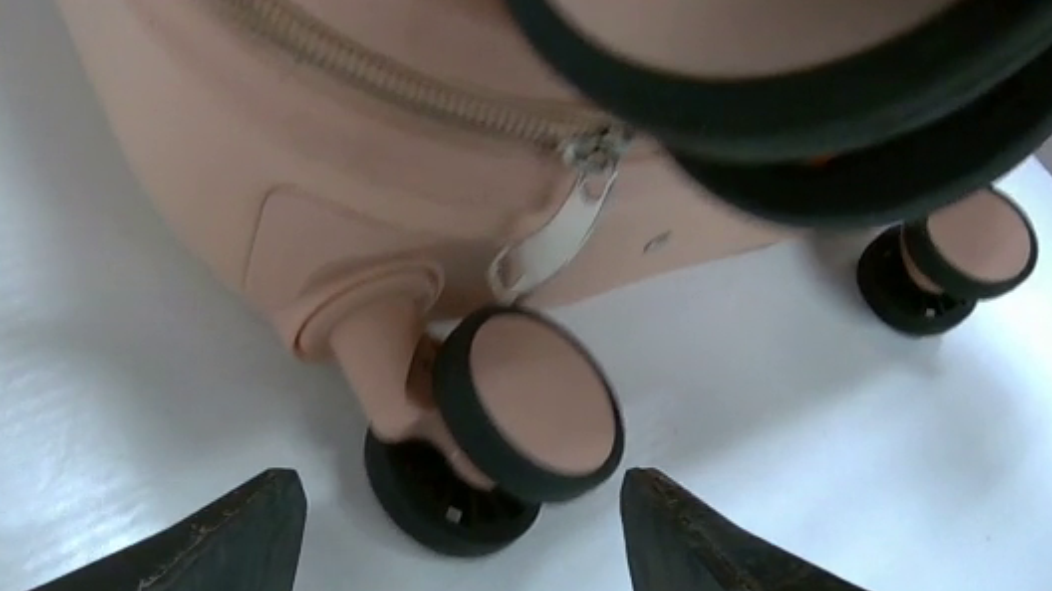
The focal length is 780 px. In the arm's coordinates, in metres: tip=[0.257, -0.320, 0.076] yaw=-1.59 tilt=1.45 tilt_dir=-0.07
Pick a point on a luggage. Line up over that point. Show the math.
Luggage: pixel (339, 98)
Where the gripper would land: (365, 578)
Error right in the picture ≈ -0.037 m
Error up in the picture ≈ 0.030 m
Picture right, in the arm's axes = (cos(yaw), sin(yaw)) = (cos(-1.59), sin(-1.59)) = (-0.019, -1.000)
Picture up, in the arm's axes = (-sin(yaw), cos(yaw)) = (1.000, -0.019)
Move = error right × picture right + error up × picture up = -0.037 × (-0.019, -1.000) + 0.030 × (1.000, -0.019) = (0.031, 0.036) m
Target = tip + move = (0.257, -0.320) + (0.031, 0.036) = (0.288, -0.284) m
Length of the move = √(0.031² + 0.036²) = 0.048 m
Lined up already (within 0.02 m)? 0.048 ≥ 0.02, so no
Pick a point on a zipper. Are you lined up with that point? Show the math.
Zipper: pixel (309, 38)
Where the gripper would land: (365, 578)
Error right in the picture ≈ -0.043 m
Error up in the picture ≈ 0.032 m
Picture right, in the arm's axes = (cos(yaw), sin(yaw)) = (cos(-1.59), sin(-1.59)) = (-0.019, -1.000)
Picture up, in the arm's axes = (-sin(yaw), cos(yaw)) = (1.000, -0.019)
Move = error right × picture right + error up × picture up = -0.043 × (-0.019, -1.000) + 0.032 × (1.000, -0.019) = (0.033, 0.042) m
Target = tip + move = (0.257, -0.320) + (0.033, 0.042) = (0.290, -0.278) m
Length of the move = √(0.033² + 0.042²) = 0.053 m
Lined up (within 0.02 m)? 0.053 ≥ 0.02, so no
